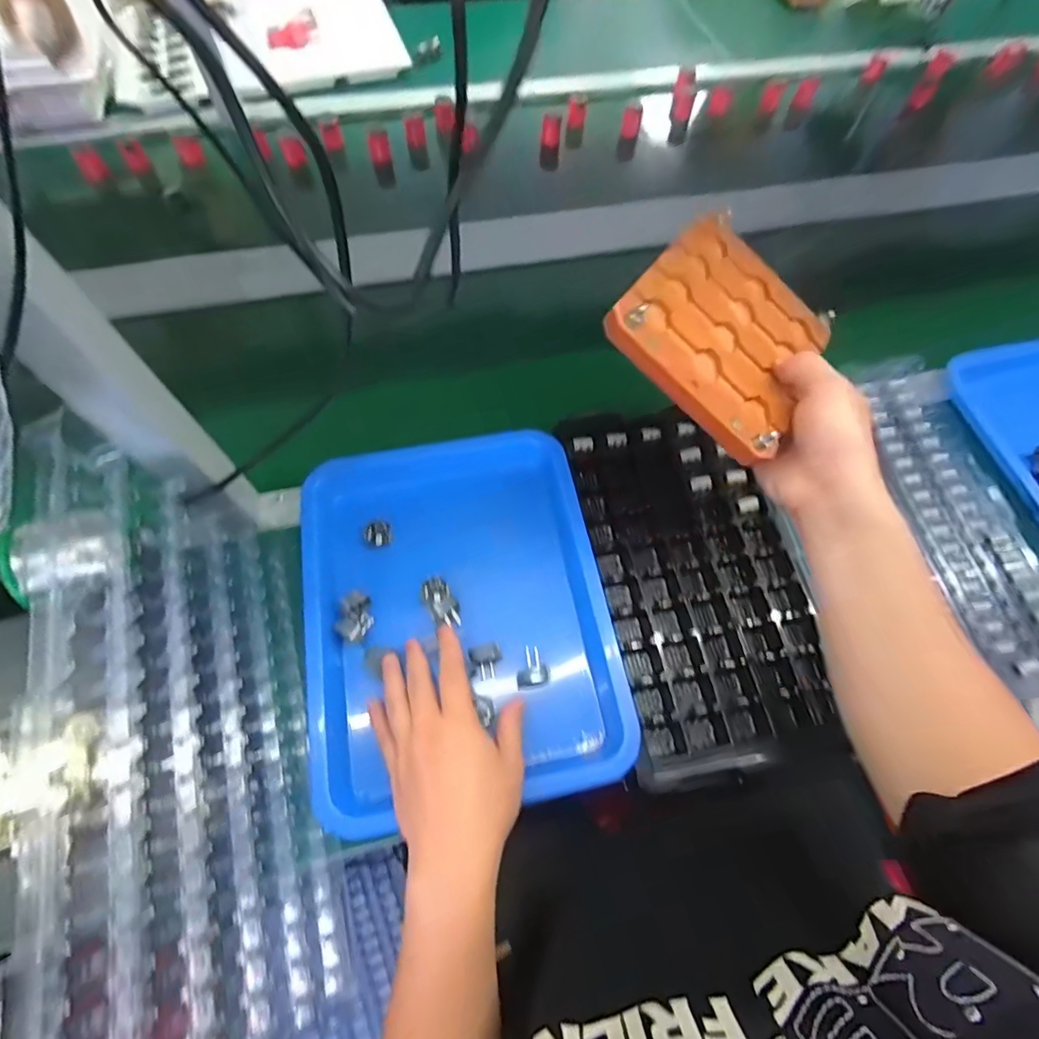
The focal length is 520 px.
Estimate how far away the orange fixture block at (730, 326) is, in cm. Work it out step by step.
Endpoints: (632, 284), (788, 433)
Real size ≈ 16.4 cm
Apparent size = sqrt((788 - 632)^2 + (433 - 284)^2) = 216 px
Depth = focal length * real size / apparent size = 520 * 16.4 / 216 = 39.5 cm
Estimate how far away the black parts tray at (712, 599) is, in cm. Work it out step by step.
Endpoints: (652, 413), (739, 778)
Real size ≈ 36.5 cm
Apparent size = sqrt((739 - 652)^2 + (778 - 413)^2) = 375 px
Depth = focal length * real size / apparent size = 520 * 36.5 / 375 = 50.6 cm
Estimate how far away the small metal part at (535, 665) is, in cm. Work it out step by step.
Endpoints: (532, 646), (532, 688)
Real size ≈ 3.8 cm
Apparent size = 688 - 646 = 42 px
Depth = focal length * real size / apparent size = 520 * 3.8 / 42 = 47.0 cm
